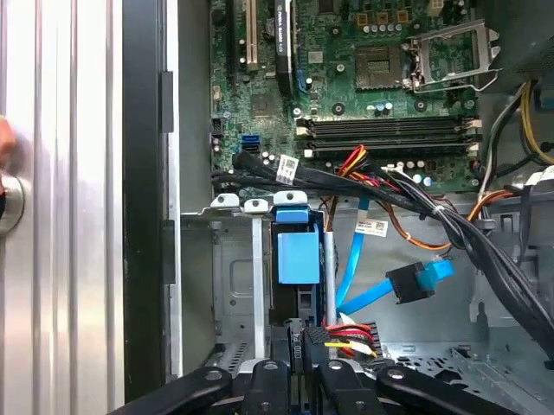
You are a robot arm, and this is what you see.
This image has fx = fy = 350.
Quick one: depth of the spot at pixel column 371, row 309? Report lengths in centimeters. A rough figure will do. Approximately 33 centimeters.
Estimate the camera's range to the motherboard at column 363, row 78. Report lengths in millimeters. I'd say 317 millimeters.
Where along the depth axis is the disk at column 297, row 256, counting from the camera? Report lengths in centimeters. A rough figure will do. I'd say 18 centimeters.
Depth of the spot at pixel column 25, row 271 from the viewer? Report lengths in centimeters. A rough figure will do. 36 centimeters, roughly.
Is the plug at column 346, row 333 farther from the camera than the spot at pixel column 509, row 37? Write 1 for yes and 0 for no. 0
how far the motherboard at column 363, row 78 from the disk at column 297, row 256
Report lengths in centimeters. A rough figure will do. Best guess: 21 centimeters.
